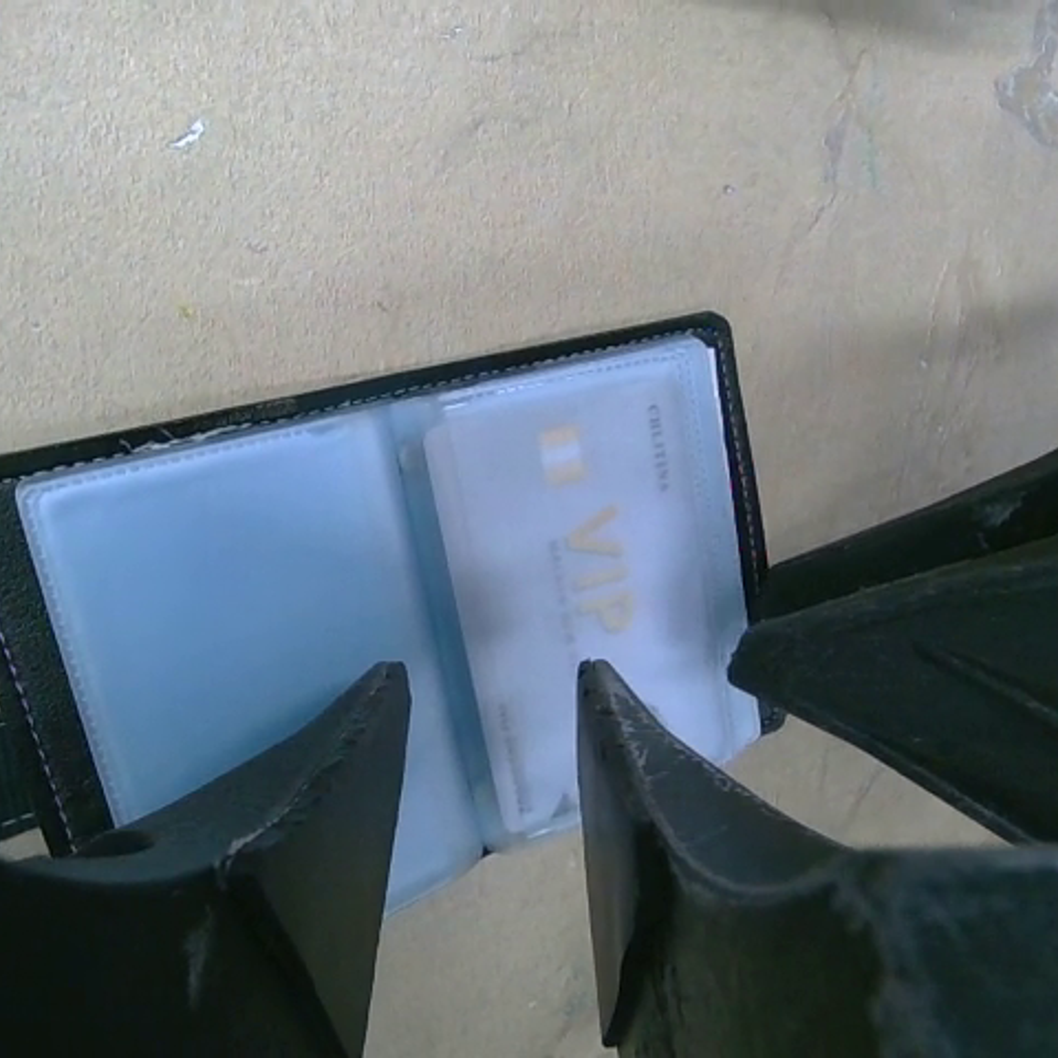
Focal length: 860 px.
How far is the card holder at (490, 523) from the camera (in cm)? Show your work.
Actual span ≈ 15.7 cm
Edge pixels: (21, 718), (764, 564)
Span in the image = √((764 - 21)² + (718 - 564)²) = 759 px
Depth = focal length × actual span / span in the image = 860 × 15.7 / 759 = 17.8 cm
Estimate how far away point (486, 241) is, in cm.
17.2
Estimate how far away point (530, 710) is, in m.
0.18
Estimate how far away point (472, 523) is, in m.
0.16
